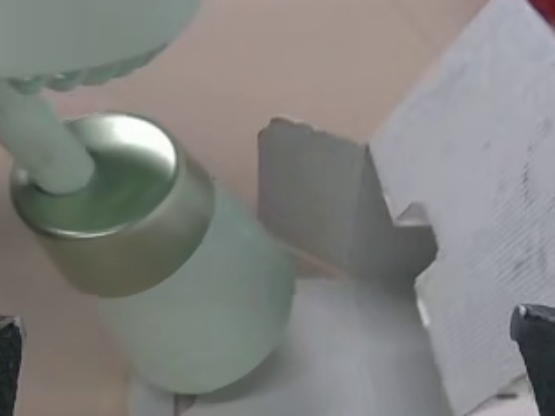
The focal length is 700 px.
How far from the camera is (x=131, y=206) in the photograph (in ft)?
0.664

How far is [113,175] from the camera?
208 mm

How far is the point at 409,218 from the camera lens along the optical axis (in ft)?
0.873

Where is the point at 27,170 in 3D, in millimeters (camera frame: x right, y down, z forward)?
(-72, -11, 197)

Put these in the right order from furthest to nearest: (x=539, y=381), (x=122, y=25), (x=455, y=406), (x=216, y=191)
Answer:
(x=216, y=191)
(x=455, y=406)
(x=122, y=25)
(x=539, y=381)

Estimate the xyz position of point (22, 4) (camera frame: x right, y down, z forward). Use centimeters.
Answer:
(-4.4, -3.5, 12.1)

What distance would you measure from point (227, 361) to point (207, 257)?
0.177 ft

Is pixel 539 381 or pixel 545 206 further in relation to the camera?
pixel 545 206

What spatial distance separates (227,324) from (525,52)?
13.9 cm

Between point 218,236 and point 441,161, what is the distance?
0.285 feet

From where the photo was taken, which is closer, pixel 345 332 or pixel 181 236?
pixel 181 236

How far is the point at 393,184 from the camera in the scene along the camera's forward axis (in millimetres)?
277

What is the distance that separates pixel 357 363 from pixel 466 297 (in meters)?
0.106

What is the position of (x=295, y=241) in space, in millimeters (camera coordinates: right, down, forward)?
(9, 19, 373)

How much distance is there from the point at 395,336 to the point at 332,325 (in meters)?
0.029

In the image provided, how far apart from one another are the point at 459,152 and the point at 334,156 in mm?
83

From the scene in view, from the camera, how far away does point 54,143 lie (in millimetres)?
189

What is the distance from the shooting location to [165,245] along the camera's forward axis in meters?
0.211

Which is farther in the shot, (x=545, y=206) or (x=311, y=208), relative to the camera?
(x=311, y=208)

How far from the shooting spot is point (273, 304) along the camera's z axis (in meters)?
0.269

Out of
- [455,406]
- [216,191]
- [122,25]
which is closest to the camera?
[122,25]

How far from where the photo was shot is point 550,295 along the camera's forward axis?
192 mm

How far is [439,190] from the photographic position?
25.3cm
